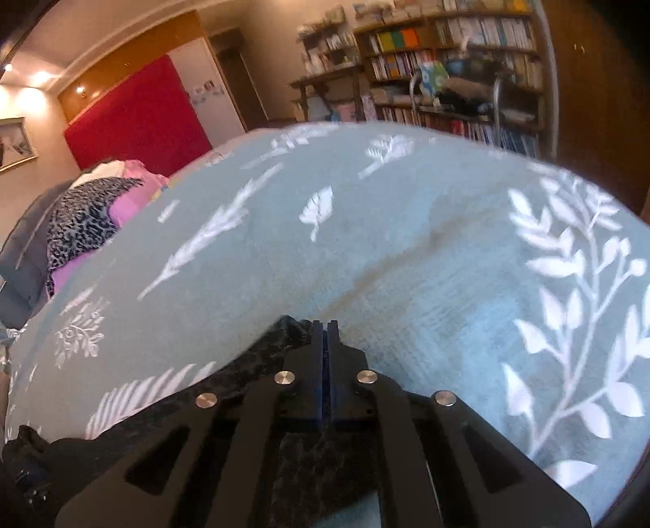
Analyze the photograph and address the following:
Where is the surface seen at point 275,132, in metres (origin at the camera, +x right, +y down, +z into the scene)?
(-0.128, -0.366, 0.612)

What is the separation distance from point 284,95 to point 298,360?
15.791ft

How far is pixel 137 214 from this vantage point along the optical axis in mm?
548

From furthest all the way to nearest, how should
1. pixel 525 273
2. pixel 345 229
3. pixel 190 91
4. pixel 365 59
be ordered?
pixel 190 91
pixel 365 59
pixel 345 229
pixel 525 273

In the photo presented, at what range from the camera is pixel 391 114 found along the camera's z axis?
6.450 ft

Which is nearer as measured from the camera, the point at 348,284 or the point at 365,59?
the point at 348,284

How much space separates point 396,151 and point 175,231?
408 mm

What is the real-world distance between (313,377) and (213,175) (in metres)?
0.576

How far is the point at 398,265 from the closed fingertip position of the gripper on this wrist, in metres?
0.084

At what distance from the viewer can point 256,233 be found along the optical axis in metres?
0.298

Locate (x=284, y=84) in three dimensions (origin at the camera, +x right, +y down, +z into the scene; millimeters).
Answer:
(-660, -3136, 3471)

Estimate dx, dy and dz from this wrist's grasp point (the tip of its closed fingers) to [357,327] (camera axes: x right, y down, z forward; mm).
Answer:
(21, 2, 21)

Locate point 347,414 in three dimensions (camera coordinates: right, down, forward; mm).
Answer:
(8, 45, 66)

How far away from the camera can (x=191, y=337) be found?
0.671 feet

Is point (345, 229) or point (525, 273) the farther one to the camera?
point (345, 229)

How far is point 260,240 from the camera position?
28.3 cm

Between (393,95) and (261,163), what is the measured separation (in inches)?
78.06

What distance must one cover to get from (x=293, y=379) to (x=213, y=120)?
392.7 centimetres

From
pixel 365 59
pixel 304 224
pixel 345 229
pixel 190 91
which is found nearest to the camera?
pixel 345 229

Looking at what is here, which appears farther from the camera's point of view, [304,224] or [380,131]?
[380,131]

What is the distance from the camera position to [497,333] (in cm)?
10.9

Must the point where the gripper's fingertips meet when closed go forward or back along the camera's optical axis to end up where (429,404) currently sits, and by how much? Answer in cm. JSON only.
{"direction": "back", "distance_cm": 6.3}

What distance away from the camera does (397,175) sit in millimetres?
286

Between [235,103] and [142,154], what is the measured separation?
1.597 metres

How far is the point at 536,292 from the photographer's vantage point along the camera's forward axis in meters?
0.111

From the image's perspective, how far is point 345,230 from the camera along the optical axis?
242mm

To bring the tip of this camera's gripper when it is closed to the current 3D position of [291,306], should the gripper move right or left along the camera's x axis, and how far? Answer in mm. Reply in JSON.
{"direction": "left", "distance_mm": 25}
